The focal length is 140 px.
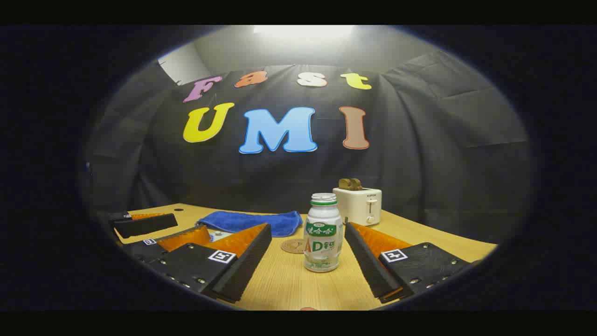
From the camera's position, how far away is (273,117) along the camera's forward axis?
674 millimetres

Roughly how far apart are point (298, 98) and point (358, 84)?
45.8cm

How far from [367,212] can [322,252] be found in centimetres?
29.6

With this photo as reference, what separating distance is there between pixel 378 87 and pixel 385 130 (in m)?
0.453

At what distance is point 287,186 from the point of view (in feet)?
2.189

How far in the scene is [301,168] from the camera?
0.665 meters

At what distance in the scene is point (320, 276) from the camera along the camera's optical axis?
19.8cm

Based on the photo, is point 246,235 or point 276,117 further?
point 276,117

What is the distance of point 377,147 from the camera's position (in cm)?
65.4

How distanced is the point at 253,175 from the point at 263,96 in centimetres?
53.7

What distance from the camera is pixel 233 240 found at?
100 mm

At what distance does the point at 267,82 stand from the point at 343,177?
2.684ft

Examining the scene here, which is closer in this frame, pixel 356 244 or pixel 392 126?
pixel 356 244

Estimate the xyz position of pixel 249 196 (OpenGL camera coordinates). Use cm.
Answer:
(-24.5, -9.6, -67.3)

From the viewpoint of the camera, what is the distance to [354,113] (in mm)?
658

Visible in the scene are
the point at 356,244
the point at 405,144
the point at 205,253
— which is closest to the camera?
the point at 205,253

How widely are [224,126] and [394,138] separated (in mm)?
1003

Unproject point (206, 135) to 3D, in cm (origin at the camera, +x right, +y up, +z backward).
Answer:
(-57.1, 30.7, -68.6)

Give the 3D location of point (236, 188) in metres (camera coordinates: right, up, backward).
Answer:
(-0.319, -0.052, -0.676)

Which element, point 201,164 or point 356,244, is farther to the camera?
point 201,164

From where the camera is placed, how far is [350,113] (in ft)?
2.163

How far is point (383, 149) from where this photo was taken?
65.3 centimetres

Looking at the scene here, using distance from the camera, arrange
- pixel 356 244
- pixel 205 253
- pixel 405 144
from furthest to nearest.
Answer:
pixel 405 144, pixel 356 244, pixel 205 253
